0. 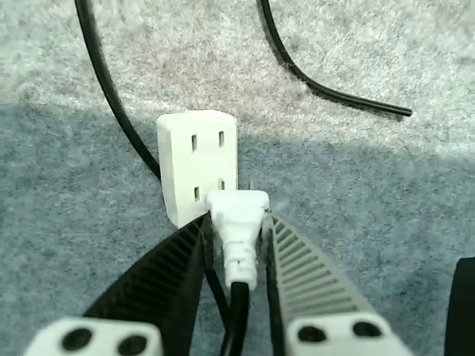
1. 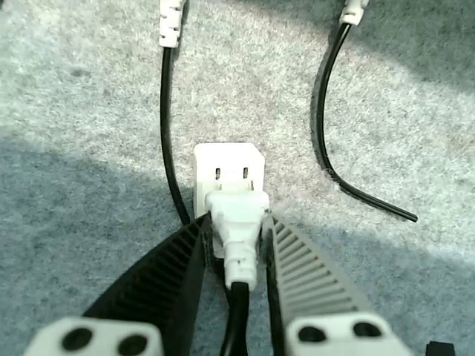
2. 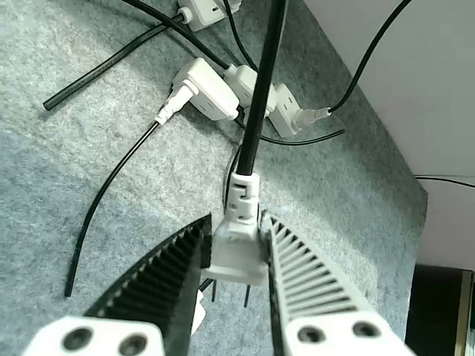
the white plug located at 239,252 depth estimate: 120 mm.
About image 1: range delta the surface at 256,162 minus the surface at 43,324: -28 mm.
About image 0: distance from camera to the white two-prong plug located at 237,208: 134 mm.
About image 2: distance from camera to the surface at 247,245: 120 mm.
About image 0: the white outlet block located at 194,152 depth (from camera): 139 mm.
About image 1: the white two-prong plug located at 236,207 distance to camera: 134 mm.
